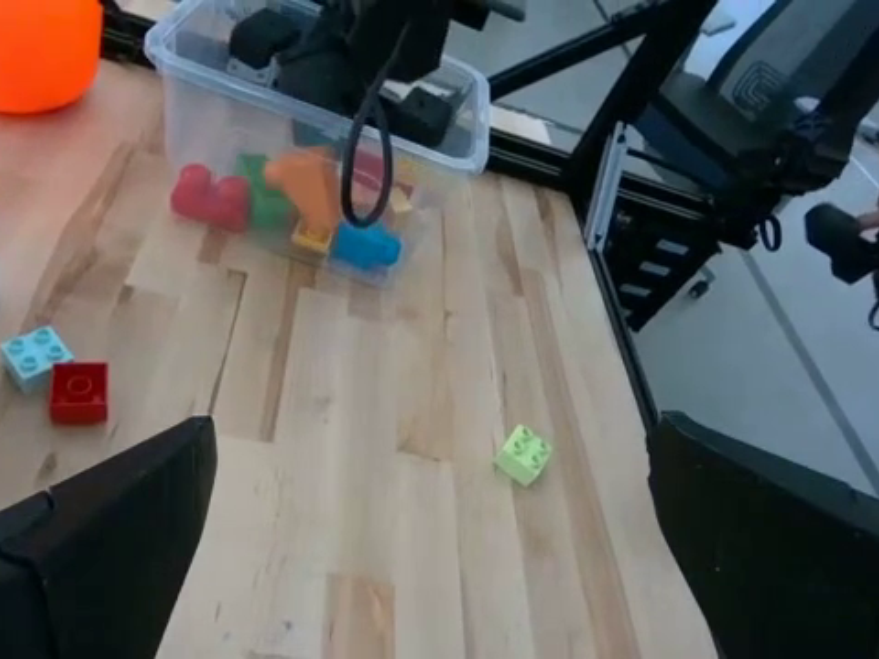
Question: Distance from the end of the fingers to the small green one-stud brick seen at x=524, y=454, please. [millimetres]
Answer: Approx. 348 mm.

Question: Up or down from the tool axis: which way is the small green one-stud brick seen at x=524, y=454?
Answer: Down.

